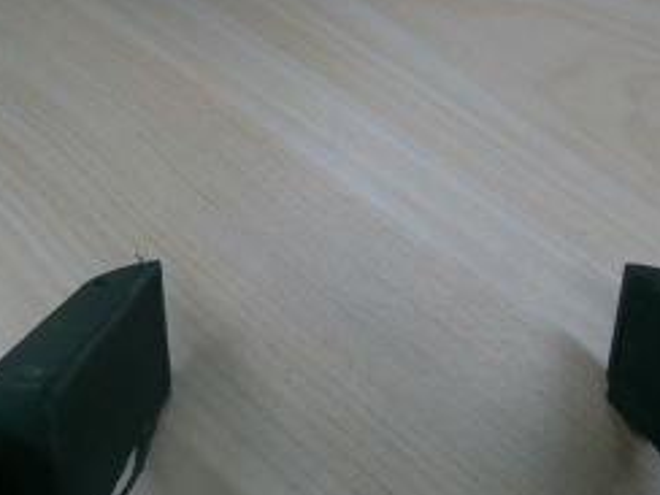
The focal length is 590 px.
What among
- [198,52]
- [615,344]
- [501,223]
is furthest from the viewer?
[198,52]

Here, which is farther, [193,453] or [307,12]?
[307,12]

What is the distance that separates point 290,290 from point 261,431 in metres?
0.027

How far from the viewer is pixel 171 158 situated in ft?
0.421

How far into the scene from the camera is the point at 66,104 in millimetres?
137

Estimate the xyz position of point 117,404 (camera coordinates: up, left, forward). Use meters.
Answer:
(-0.019, 0.026, 0.072)

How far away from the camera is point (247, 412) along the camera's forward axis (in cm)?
10.0

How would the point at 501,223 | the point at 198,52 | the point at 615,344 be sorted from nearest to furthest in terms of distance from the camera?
the point at 615,344, the point at 501,223, the point at 198,52

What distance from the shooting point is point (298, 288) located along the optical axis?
0.368 feet

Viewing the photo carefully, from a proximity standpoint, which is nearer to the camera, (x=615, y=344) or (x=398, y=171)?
(x=615, y=344)

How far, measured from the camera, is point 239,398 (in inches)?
3.99

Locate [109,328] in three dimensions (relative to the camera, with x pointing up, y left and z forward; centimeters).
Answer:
(-1.0, 2.6, 7.0)

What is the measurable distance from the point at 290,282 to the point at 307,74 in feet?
0.182

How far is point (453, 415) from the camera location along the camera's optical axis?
0.326 feet

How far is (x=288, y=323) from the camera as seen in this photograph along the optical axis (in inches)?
4.27

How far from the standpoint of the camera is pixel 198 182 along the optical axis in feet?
0.410

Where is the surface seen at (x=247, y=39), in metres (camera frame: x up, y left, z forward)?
(0.052, 0.021, 0.147)

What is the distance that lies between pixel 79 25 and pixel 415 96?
87 millimetres

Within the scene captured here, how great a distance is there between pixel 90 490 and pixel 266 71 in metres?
0.103

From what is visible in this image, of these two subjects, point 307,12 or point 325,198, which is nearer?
point 325,198

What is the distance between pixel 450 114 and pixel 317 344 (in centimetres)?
6.2

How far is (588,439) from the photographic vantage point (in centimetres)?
9.7
